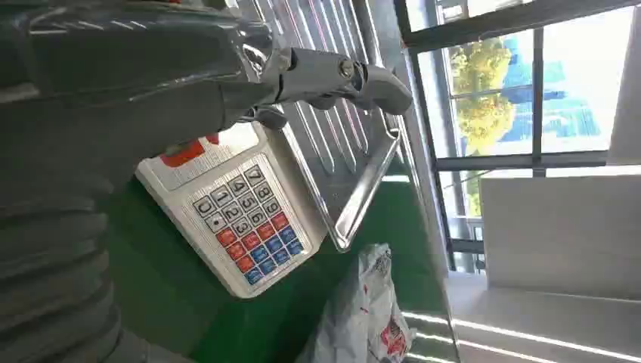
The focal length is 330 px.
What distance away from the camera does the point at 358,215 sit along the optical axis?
1.131 feet

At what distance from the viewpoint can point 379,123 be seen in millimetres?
419

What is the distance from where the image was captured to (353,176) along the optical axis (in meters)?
0.369

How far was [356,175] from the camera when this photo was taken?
14.72 inches

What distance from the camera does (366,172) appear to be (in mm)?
389

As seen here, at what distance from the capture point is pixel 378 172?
1.298ft

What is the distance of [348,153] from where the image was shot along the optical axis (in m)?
0.364
